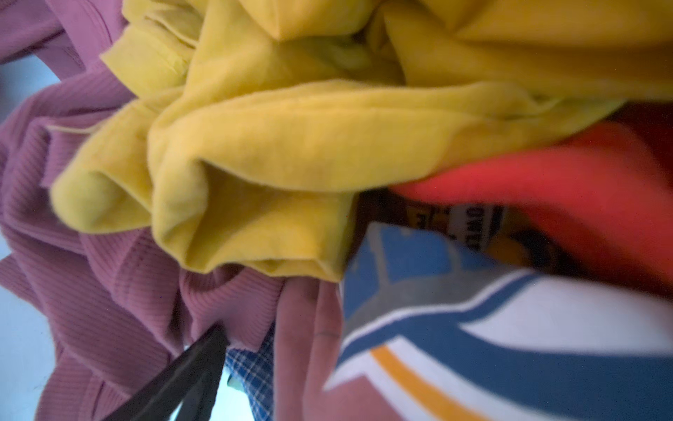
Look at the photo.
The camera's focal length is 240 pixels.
Prompt: camera to the spot at pixel <83, 227> distance pls
Response: 6.6 cm

Prompt: From where this photo was taken, how far away is the spot at pixel <163, 376>?
Response: 6.9 cm

Prompt: Which lies at a shorter distance from the camera: the spot at pixel <60, 335> or the spot at pixel <347, 17>?
Response: the spot at pixel <347, 17>

Prompt: How far back from the lens is the spot at pixel <147, 363>?
Response: 9.6 cm

Prompt: how far away is the spot at pixel <207, 376> from the camera in this shot
Response: 8.6 cm

Prompt: how far away is the spot at pixel <75, 296> from the camera in this shot
Response: 8.5 cm

Prompt: What distance separates the spot at pixel <75, 296> from the spot at pixel <147, 363>?
Response: 3.6 cm

